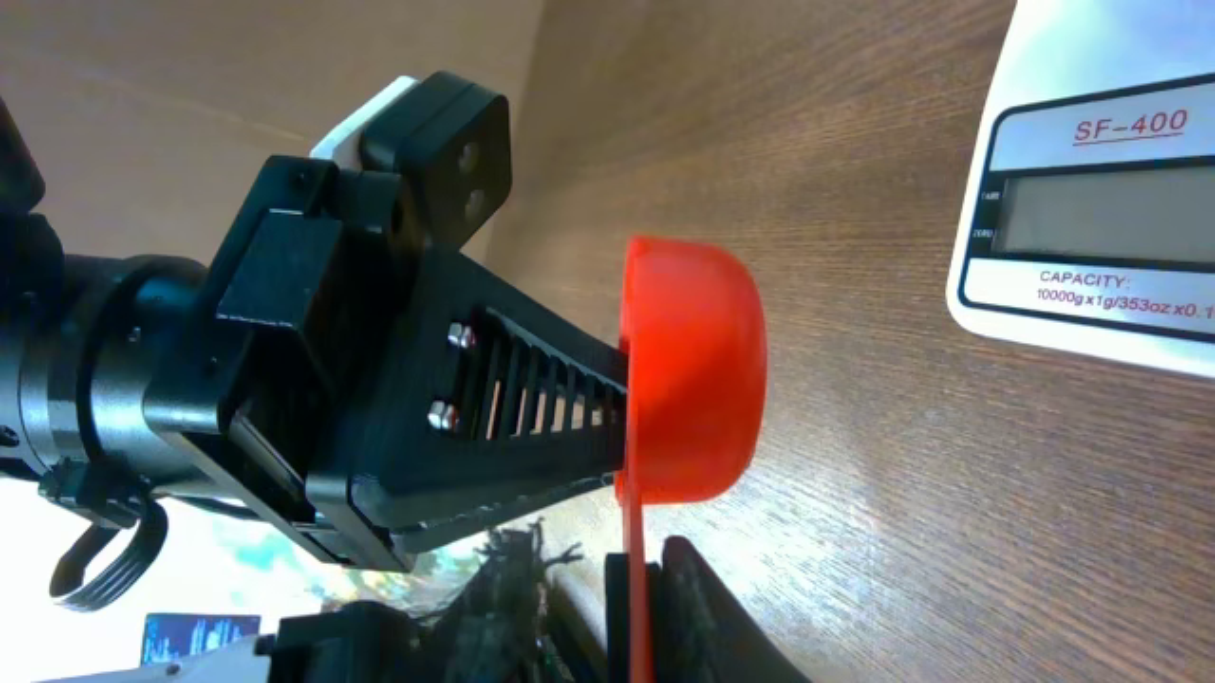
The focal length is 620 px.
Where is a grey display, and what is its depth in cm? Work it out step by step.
Location: (1121, 215)
Edge pixels: (1104, 173), (1104, 257)
Apparent size = 257 − 173 = 84 px
Actual size ≈ 2.0 cm
Depth = focal length × actual size ÷ apparent size = 620 × 2.0 ÷ 84 = 14.8 cm
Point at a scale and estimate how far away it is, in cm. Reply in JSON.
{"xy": [1083, 272], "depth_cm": 15.0}
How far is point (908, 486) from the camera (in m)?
0.20
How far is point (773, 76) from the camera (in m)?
0.32
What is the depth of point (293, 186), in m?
0.12
